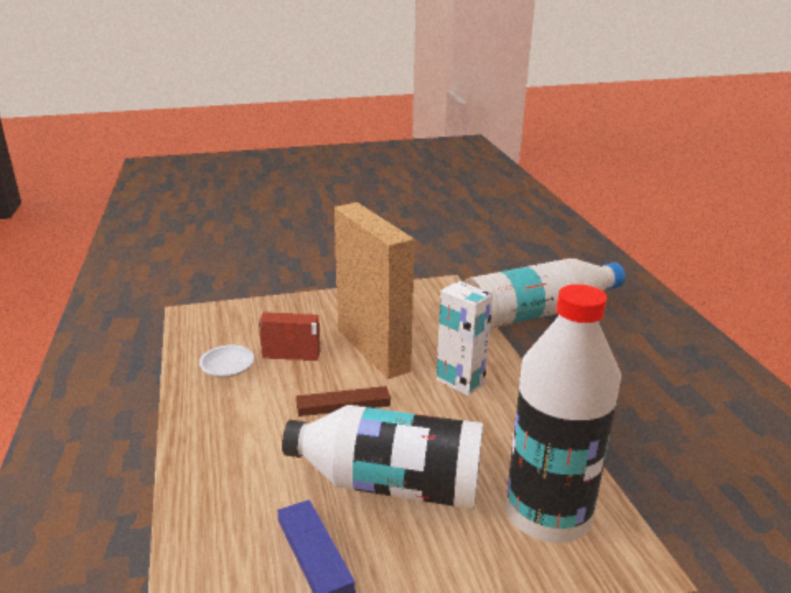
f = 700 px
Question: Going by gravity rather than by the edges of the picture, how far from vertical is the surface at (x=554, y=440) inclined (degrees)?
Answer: 0

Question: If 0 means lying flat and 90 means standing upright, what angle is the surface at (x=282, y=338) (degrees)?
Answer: 90

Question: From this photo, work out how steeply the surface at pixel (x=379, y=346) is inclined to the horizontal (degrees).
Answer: 90

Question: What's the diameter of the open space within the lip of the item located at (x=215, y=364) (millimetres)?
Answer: 50

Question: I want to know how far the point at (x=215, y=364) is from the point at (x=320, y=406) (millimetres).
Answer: 142

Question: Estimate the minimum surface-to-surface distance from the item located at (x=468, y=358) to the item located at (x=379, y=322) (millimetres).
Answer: 29

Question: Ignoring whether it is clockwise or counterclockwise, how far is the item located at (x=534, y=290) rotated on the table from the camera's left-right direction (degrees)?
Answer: 24

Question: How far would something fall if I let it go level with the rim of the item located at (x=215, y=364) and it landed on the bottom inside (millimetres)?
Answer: 7

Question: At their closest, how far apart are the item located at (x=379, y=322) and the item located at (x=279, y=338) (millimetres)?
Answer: 36

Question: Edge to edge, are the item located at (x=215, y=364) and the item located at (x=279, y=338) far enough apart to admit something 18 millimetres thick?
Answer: no

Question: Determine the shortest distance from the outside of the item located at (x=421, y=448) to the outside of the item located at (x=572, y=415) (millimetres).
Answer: 23

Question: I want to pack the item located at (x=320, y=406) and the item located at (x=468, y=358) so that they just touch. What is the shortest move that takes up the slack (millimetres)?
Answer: 55

